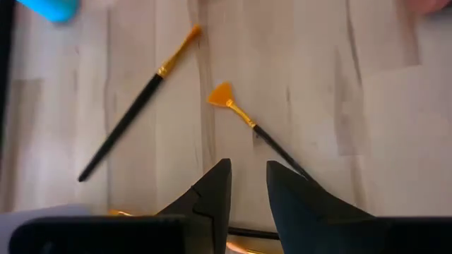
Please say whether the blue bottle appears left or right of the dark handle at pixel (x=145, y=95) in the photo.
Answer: Left.
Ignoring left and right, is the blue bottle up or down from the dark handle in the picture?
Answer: Up.
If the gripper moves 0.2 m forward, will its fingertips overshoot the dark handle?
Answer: Yes.
